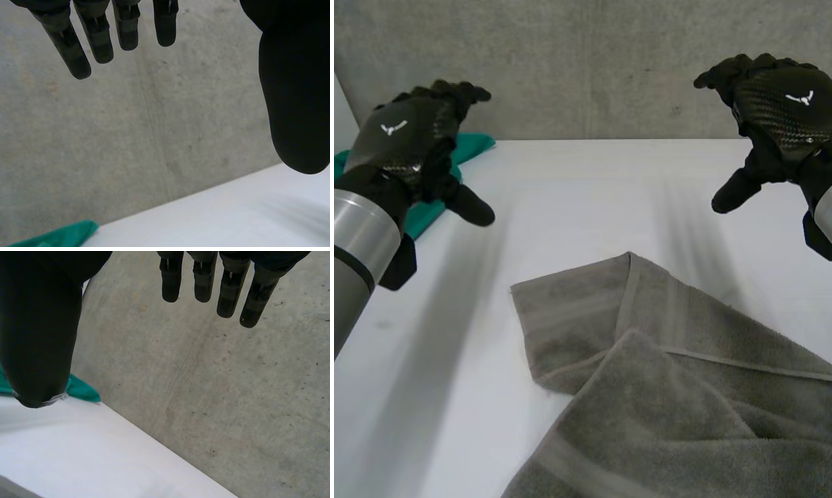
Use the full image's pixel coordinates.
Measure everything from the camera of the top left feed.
depth of the surface at column 181, row 227 (inches)	21.1
depth of the surface at column 264, row 112 (inches)	32.1
depth of the surface at column 147, row 92 (inches)	27.6
